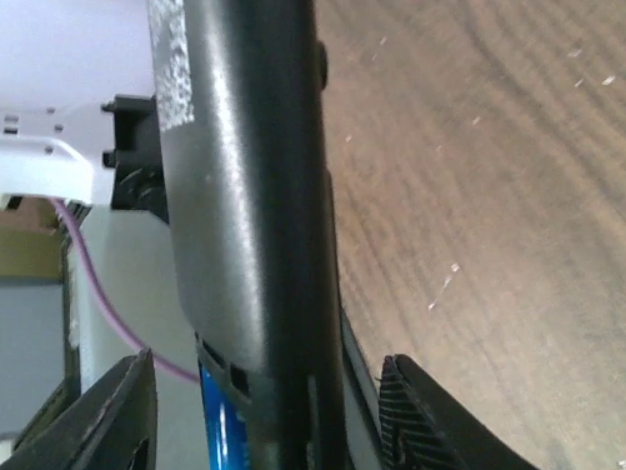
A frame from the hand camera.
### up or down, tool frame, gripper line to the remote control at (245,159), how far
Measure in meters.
up 0.056

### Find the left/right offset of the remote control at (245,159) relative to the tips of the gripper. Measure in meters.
left 0.005

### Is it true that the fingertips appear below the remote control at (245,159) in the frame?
yes

